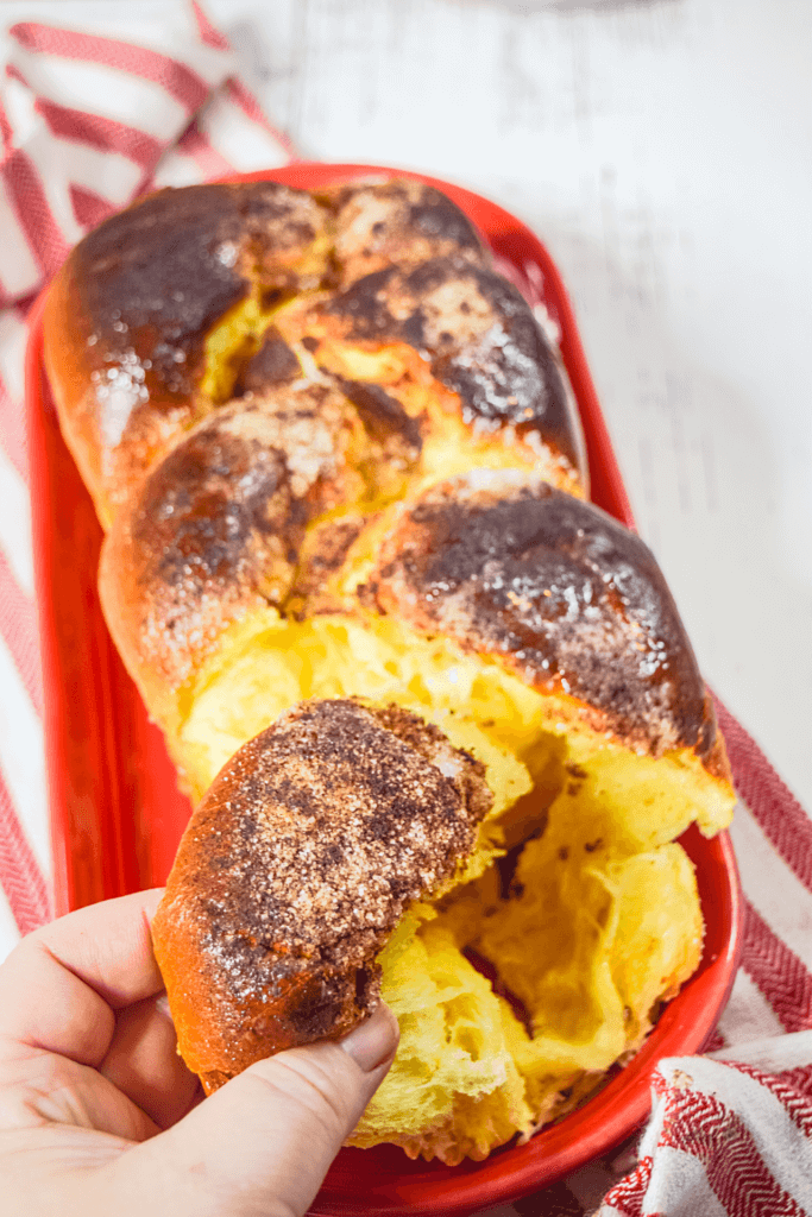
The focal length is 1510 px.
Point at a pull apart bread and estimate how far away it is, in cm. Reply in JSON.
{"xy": [382, 655], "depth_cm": 30.6}
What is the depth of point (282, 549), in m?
0.32
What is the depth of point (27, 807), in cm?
37.5
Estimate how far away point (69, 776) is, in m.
0.34
